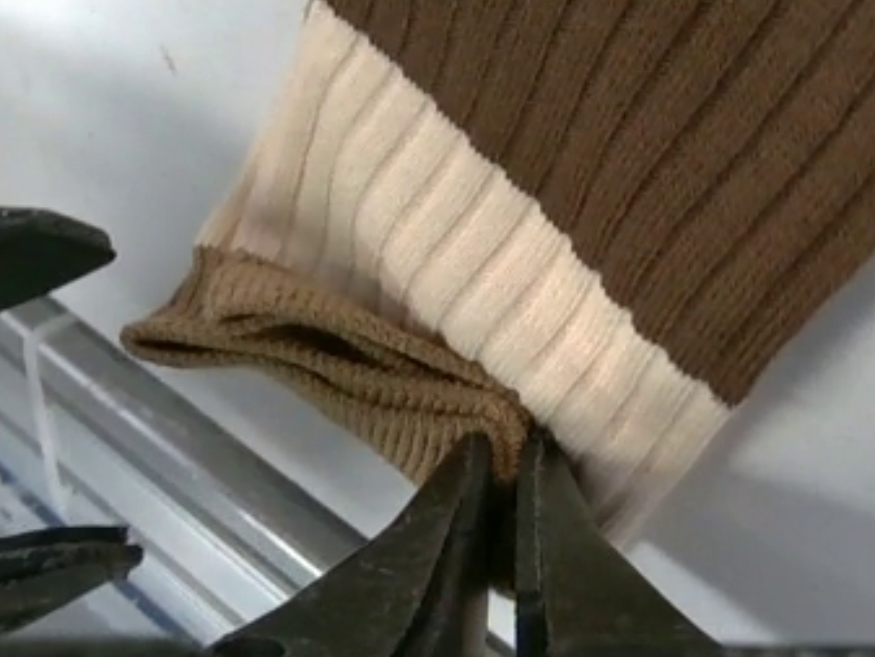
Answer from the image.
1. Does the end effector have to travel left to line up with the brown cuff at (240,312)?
yep
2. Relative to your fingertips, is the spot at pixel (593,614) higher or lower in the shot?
lower
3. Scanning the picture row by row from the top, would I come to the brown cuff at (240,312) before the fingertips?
yep
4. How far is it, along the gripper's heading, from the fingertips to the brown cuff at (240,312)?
0.8 in
